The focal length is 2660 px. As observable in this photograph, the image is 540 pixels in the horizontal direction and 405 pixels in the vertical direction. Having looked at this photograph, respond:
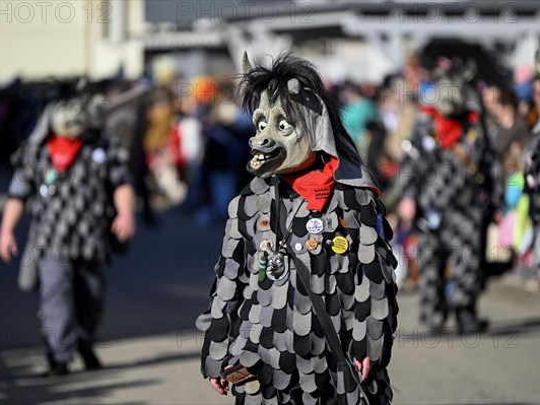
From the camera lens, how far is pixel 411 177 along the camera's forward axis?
20966 millimetres

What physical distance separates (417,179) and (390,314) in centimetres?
1024

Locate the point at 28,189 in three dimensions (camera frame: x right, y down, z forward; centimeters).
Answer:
(-167, -9, 1847)

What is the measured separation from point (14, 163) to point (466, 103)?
4348 millimetres

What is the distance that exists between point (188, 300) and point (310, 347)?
14.6 m

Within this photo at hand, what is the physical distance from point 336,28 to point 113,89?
382 inches

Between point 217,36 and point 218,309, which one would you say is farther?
point 217,36

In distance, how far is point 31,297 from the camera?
25.6 metres

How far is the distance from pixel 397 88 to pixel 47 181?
53.7 feet

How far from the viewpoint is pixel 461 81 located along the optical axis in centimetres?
2128

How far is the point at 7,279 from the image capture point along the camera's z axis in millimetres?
28444

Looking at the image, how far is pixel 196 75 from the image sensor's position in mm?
79568

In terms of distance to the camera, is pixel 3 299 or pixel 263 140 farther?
pixel 3 299

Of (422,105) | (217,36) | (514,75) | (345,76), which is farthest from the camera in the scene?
(217,36)

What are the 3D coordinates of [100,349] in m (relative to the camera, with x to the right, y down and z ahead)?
(-1.29, 1.12, 20.35)

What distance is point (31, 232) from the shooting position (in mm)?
18738

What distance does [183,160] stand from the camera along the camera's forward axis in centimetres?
4197

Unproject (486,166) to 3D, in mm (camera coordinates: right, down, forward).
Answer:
(1718, -282, 21105)

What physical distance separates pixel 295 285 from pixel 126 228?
7.82m

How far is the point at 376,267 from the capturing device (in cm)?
1073

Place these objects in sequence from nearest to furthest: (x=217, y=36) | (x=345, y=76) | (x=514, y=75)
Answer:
(x=514, y=75) < (x=345, y=76) < (x=217, y=36)

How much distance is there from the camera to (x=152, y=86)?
152ft

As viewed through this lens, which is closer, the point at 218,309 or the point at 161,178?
the point at 218,309
